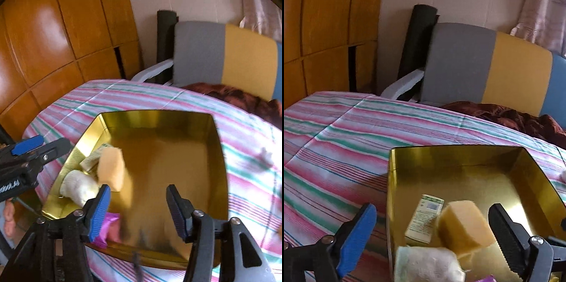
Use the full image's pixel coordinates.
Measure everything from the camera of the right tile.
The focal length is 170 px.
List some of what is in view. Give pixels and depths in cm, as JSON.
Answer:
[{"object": "dark red cloth", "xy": [529, 122], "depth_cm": 78.9}, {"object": "yellow sponge block", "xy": [464, 226], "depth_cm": 16.9}, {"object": "gold box", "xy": [537, 180], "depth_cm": 27.4}, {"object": "striped tablecloth", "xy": [308, 158], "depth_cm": 31.1}, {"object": "white cloth roll", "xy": [427, 270], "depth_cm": 13.6}, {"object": "small green-and-white carton", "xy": [425, 218], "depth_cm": 20.1}]

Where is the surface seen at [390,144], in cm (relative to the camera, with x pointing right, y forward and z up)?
(-7.7, 37.3, -0.7)

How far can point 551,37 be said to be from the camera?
0.754 metres

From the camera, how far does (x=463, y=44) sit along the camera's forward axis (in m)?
0.879

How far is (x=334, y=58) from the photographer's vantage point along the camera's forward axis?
32.27 inches

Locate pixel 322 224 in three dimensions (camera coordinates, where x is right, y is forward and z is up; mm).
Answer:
(-160, 203, -122)

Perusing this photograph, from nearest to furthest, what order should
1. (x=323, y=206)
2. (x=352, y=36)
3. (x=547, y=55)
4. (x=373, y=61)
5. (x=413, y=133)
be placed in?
(x=323, y=206)
(x=413, y=133)
(x=547, y=55)
(x=352, y=36)
(x=373, y=61)

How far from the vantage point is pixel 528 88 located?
847 mm

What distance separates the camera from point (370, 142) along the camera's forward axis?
1.225 ft

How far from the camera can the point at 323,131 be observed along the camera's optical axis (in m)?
0.396

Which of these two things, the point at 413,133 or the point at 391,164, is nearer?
the point at 391,164

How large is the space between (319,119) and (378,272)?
0.445 metres

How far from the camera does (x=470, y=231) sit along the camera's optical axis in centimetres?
16.3

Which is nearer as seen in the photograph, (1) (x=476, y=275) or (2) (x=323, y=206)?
(1) (x=476, y=275)

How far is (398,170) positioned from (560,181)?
0.394m

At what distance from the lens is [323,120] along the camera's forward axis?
43.8 cm

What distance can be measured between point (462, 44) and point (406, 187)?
0.925 meters

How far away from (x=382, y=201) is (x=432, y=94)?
0.881 meters
